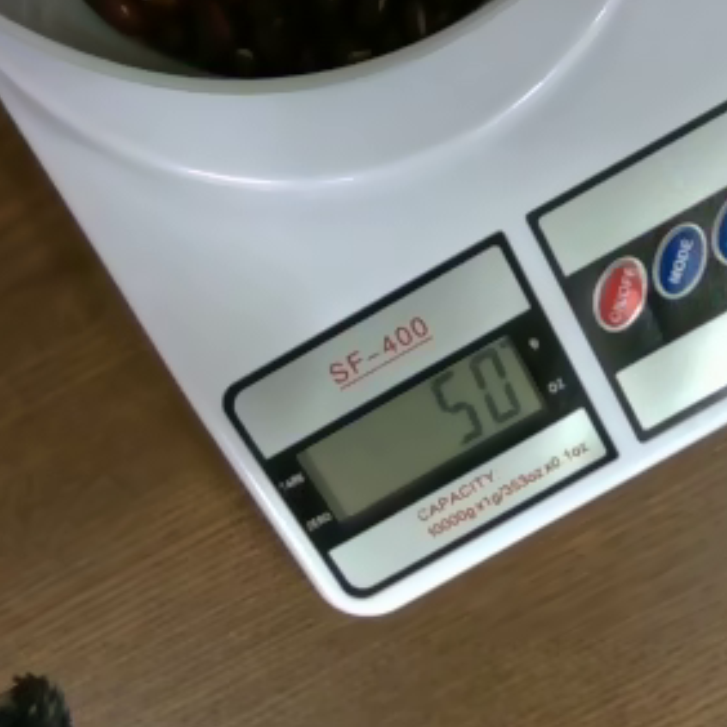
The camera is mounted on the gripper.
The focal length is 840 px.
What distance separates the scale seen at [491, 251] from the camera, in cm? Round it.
17 cm
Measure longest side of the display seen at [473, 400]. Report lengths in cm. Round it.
5 cm
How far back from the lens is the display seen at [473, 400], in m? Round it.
0.18 m
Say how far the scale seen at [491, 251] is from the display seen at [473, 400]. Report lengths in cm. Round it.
3 cm
